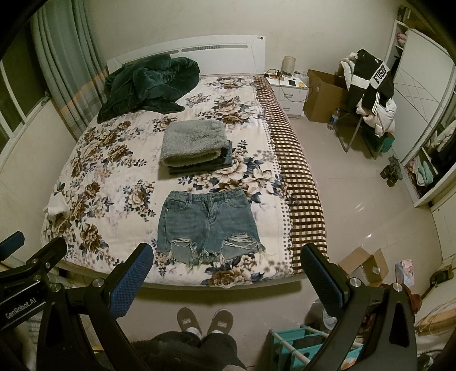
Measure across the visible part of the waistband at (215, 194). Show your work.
Real span ≈ 37.6 cm
Edges: (166, 197), (243, 193)
Span in pixels = √((243 - 166)² + (197 - 193)²) = 77 px
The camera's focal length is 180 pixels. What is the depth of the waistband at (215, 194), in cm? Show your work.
Distance from the camera = focal length × real span / span in pixels = 180 × 37.6 / 77 = 87.9 cm
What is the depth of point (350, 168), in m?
1.589
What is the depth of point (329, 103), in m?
1.645
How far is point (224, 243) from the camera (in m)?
0.730
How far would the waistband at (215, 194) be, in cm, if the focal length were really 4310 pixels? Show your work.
Distance from the camera = focal length × real span / span in pixels = 4310 × 37.6 / 77 = 2104.6 cm
